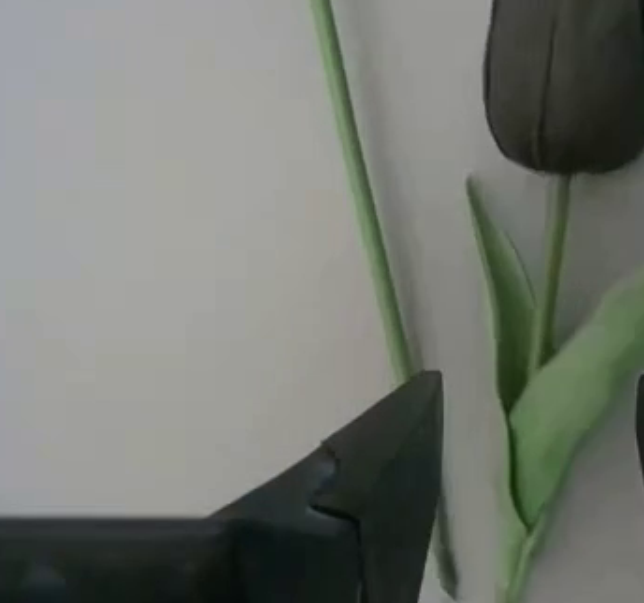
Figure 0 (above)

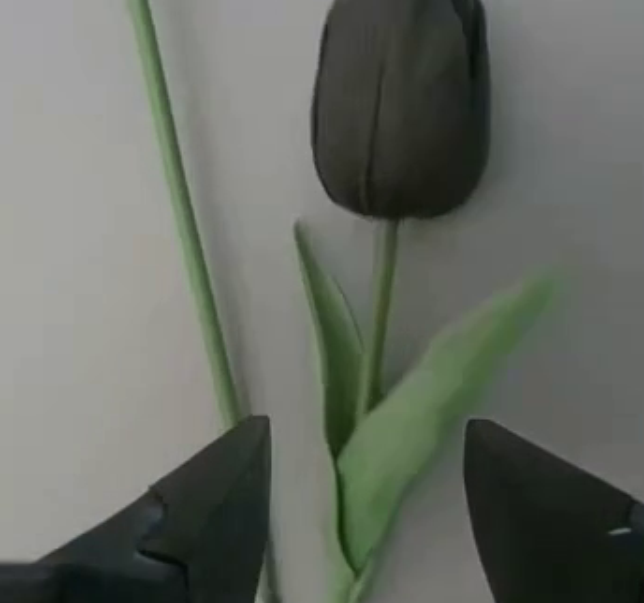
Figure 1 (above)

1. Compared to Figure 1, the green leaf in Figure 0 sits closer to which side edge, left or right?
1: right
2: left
1
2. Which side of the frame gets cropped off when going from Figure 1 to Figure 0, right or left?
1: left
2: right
2
